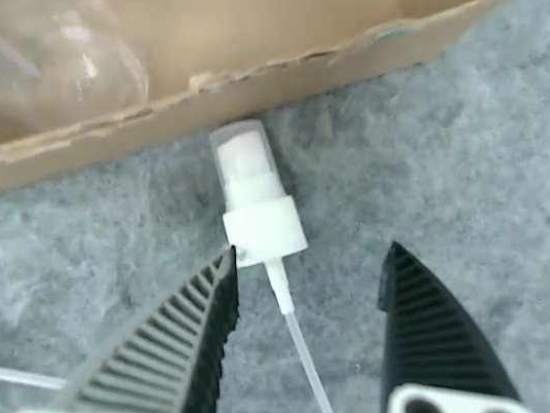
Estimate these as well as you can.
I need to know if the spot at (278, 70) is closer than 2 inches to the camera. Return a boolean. false
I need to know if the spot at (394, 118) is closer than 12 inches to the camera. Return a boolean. true
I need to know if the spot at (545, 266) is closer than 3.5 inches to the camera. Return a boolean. false
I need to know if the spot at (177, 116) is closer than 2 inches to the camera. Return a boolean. false
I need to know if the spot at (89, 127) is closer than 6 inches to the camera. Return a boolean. true
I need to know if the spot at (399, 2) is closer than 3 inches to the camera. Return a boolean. false
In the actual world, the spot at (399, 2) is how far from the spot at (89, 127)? 4.2 inches
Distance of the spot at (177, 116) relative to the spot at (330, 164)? 2.1 inches
